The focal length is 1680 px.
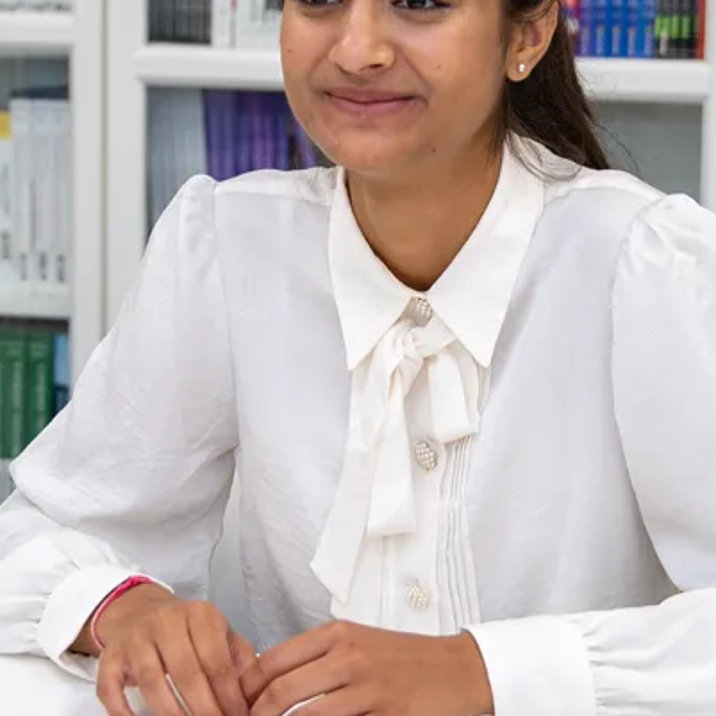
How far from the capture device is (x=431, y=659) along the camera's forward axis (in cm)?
114

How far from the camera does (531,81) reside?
5.16 ft

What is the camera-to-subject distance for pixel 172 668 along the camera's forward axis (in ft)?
3.80

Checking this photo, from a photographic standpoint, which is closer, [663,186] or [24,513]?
[24,513]

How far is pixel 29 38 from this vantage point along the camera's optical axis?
2528mm

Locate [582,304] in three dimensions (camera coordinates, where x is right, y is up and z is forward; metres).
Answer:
(0.19, 0.04, 1.40)

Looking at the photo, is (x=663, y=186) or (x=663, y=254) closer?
(x=663, y=254)

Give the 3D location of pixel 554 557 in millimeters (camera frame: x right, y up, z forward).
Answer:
(167, -170, 1433)

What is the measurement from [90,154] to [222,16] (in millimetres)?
286

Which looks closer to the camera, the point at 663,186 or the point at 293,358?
the point at 293,358

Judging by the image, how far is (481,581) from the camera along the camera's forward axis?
1.43 metres

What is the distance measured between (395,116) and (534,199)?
0.18 metres

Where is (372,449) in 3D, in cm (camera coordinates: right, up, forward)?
(1, -7, 138)

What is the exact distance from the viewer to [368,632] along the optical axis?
3.77 feet

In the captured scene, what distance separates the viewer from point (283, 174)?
157cm

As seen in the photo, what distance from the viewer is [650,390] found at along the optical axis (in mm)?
1327

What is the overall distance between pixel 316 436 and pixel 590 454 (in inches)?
9.2

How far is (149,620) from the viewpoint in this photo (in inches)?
47.6

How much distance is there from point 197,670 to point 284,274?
447 mm

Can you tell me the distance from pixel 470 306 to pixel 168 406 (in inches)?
11.1

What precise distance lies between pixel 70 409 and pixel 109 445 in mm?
58
